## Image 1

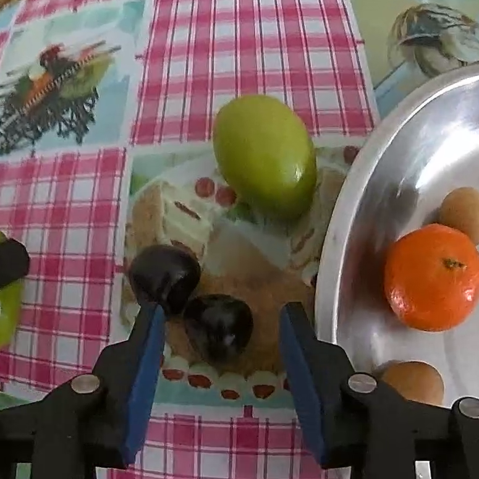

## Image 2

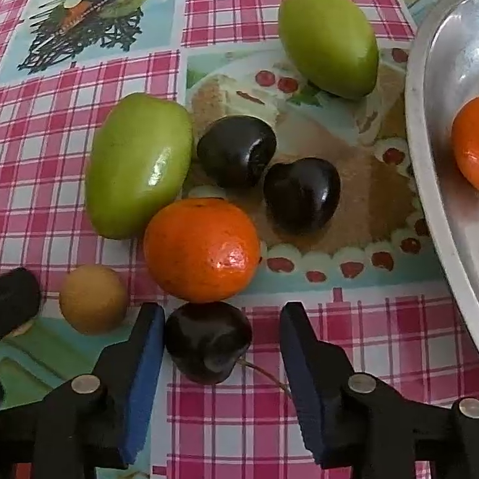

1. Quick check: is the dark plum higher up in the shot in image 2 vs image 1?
Yes
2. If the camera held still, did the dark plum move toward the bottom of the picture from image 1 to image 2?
No
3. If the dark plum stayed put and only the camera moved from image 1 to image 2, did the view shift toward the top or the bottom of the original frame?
The bottom
